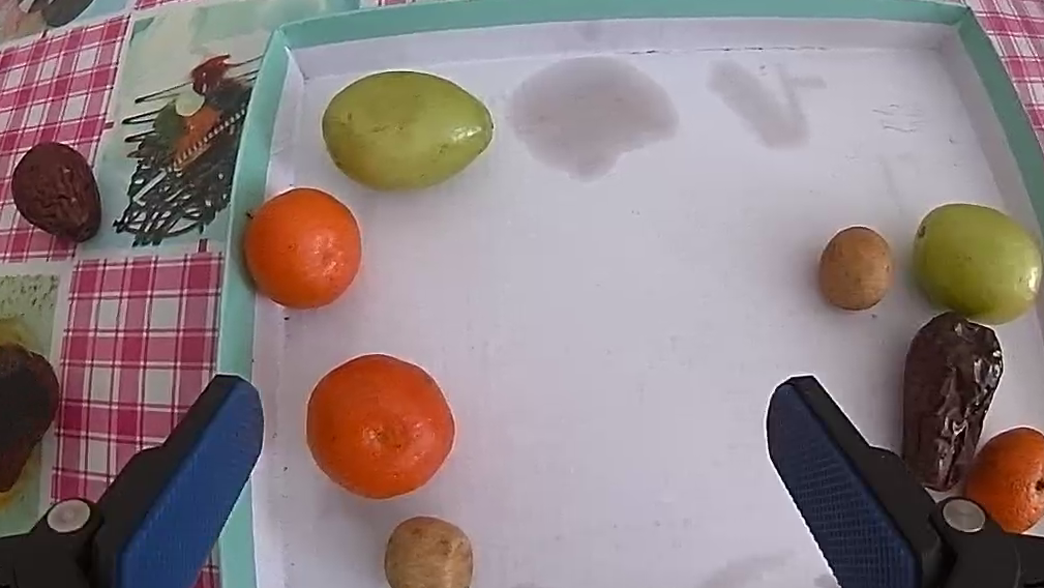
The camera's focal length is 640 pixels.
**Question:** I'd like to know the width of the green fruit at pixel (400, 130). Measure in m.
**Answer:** 0.036 metres

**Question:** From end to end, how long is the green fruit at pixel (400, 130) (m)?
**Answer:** 0.051 metres

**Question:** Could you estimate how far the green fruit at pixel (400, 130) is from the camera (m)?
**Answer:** 0.182 metres

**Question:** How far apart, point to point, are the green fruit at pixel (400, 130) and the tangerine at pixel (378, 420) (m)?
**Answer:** 0.082 metres

